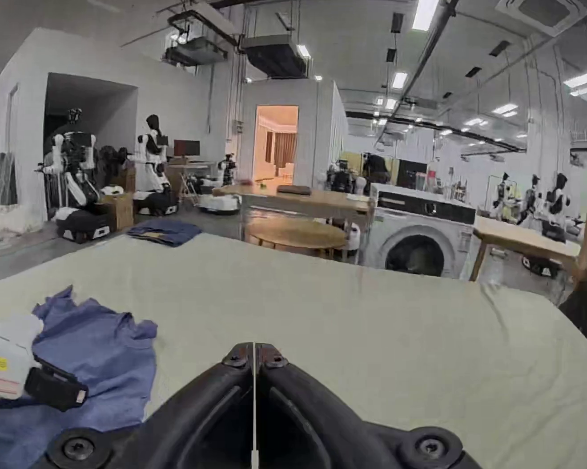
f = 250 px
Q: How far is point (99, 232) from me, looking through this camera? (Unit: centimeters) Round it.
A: around 218 centimeters
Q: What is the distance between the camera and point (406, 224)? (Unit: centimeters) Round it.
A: around 127 centimeters
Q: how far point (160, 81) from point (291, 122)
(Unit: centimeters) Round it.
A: around 345 centimeters
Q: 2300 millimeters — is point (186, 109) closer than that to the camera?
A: no
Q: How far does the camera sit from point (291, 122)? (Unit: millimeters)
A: around 6312 millimeters
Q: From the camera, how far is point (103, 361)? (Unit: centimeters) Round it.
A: around 31 centimeters
